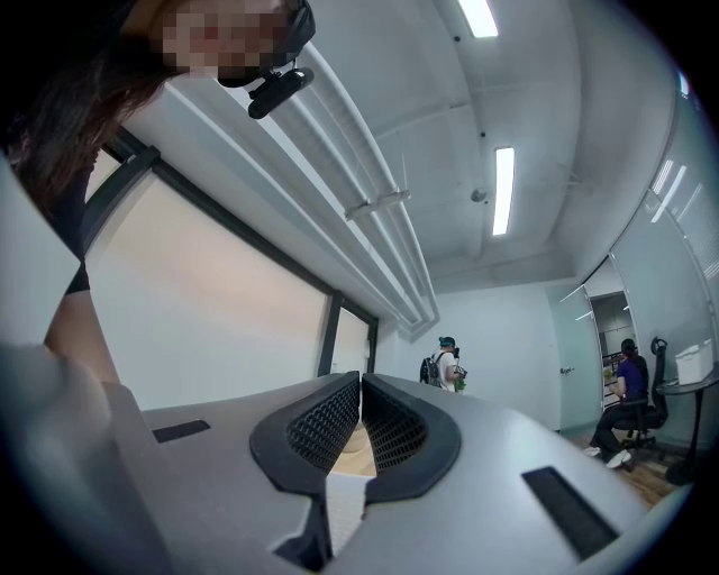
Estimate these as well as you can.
* **depth at the spot at pixel (231, 295):** 0.85 meters
* **depth at the spot at pixel (290, 363):** 1.16 meters
* **depth at the spot at pixel (438, 169):** 1.74 meters
* **depth at the spot at pixel (409, 353):** 2.82 meters
